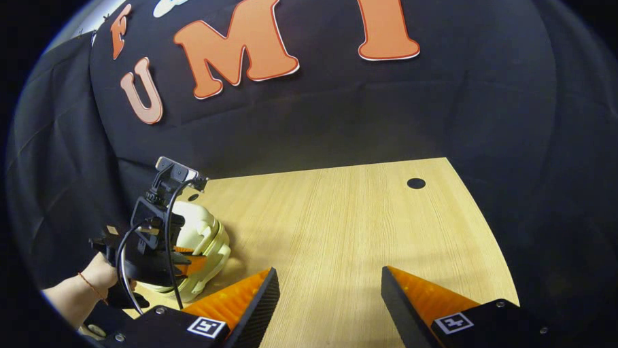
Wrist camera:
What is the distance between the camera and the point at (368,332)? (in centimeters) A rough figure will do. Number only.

26

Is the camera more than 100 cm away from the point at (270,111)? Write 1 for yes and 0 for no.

0

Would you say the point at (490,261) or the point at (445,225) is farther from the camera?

point at (445,225)

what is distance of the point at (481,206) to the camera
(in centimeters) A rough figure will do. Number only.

64

